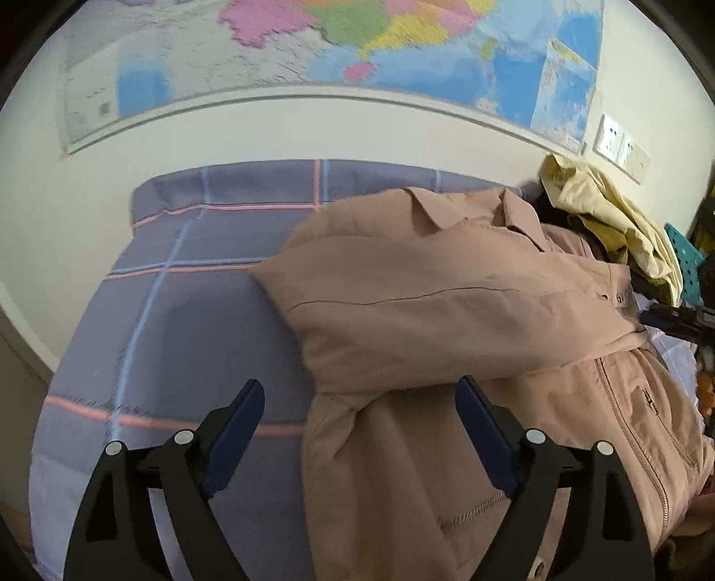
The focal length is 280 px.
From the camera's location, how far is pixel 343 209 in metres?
0.230

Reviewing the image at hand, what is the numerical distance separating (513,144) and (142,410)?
0.534 metres

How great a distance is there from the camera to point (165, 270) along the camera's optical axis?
0.719ft

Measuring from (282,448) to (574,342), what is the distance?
21.4 centimetres

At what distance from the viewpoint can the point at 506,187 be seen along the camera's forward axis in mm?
378

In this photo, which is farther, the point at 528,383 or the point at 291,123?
the point at 291,123

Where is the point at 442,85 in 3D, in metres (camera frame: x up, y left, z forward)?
(0.290, -0.115, 0.269)

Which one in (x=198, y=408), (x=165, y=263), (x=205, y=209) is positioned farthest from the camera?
(x=205, y=209)

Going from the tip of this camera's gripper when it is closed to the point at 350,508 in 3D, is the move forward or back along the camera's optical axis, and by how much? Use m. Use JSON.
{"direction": "back", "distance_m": 0.030}

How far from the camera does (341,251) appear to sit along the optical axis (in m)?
0.196

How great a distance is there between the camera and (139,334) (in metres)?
0.163

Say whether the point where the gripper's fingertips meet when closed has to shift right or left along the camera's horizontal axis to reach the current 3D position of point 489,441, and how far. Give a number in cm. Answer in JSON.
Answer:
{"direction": "right", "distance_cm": 4.4}

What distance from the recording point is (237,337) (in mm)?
177

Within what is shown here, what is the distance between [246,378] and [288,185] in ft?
0.914

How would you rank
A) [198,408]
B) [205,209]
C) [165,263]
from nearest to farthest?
[198,408]
[165,263]
[205,209]

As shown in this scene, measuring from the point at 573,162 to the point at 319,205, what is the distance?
1.450 feet

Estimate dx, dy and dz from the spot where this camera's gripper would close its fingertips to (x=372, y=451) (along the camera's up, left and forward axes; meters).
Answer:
(-0.040, -0.008, -0.006)

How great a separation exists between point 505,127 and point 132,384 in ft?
1.712

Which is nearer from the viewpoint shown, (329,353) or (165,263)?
(329,353)

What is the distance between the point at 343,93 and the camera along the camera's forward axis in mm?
278

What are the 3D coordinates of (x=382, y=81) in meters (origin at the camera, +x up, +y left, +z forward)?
(0.284, -0.034, 0.268)

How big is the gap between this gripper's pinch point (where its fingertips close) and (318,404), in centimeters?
2.7

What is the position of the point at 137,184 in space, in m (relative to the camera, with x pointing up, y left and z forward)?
(0.190, 0.352, 0.306)

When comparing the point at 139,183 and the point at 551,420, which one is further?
the point at 139,183

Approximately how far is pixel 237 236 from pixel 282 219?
2.40 inches

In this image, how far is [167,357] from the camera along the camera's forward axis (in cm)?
15.3

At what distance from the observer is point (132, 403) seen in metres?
0.122
